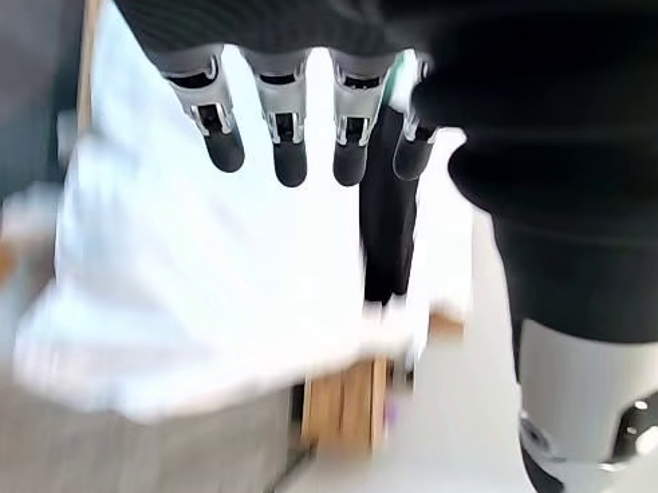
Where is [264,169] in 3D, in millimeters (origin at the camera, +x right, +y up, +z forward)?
(-72, 86, 482)

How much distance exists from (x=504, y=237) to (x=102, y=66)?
0.56 m

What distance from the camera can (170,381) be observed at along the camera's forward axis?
0.45 metres

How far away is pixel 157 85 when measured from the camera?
0.48 metres

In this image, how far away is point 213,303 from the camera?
1.493ft

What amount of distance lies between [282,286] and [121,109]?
26.3cm

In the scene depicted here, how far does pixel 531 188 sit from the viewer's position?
0.07 meters

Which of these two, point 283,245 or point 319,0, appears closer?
point 319,0

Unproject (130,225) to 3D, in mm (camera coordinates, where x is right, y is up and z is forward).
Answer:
(-203, 21, 445)

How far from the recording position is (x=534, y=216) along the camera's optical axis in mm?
73

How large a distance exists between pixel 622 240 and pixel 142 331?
1.511 ft

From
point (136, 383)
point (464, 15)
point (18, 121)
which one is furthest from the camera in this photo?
point (18, 121)

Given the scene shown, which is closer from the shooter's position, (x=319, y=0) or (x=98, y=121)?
(x=319, y=0)

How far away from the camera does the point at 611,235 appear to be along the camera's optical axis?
2.63 inches

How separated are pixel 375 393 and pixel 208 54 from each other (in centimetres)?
164.8

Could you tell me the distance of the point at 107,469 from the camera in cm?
88.7

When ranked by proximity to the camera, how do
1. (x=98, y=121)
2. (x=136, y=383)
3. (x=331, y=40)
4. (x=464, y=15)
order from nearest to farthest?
(x=464, y=15)
(x=331, y=40)
(x=136, y=383)
(x=98, y=121)

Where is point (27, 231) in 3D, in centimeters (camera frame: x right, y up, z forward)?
(-31.9, 1.5, 46.4)

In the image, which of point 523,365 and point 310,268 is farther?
point 310,268

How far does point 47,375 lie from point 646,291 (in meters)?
0.54

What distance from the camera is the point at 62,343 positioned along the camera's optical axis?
455 millimetres

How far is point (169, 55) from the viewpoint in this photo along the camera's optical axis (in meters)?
0.10

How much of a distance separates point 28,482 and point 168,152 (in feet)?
2.22
